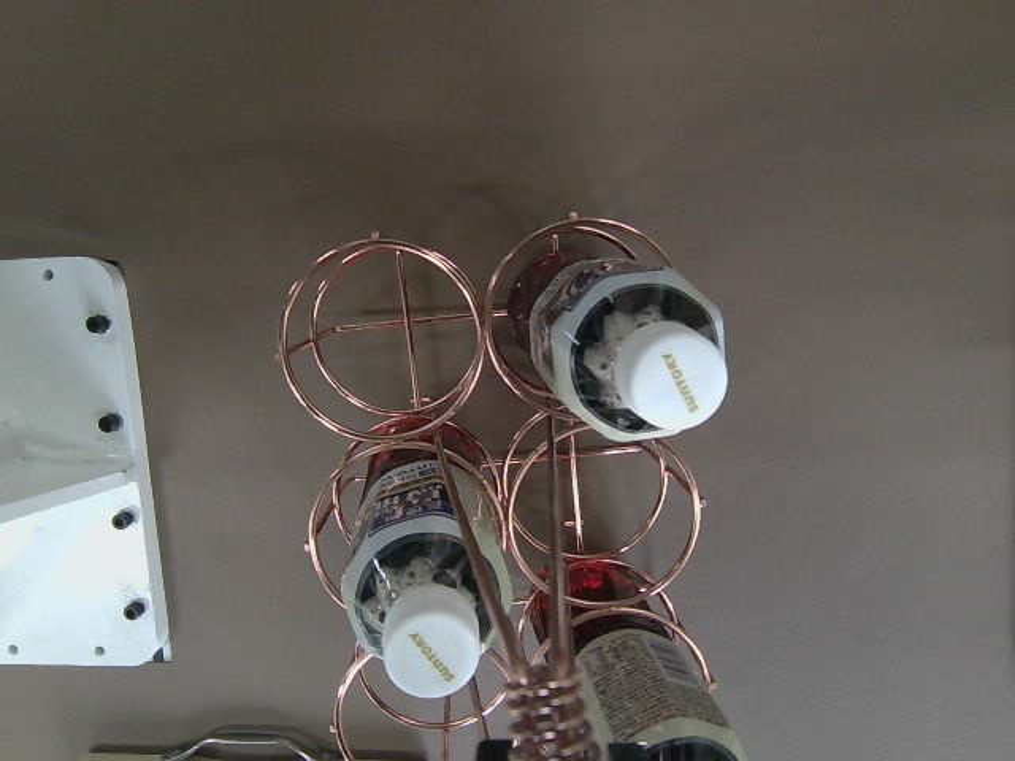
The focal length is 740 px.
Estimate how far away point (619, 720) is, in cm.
30.2
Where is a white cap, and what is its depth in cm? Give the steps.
Location: (668, 371)
Endpoints: (623, 339), (715, 409)
Size in pixels = √((715 - 623)² + (409 - 339)²) = 116 px
Real size ≈ 3.7 cm
Distance = focal length · real size / size in pixels = 740 · 3.7 / 116 = 23.6 cm
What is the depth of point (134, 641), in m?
0.478
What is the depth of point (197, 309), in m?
0.447
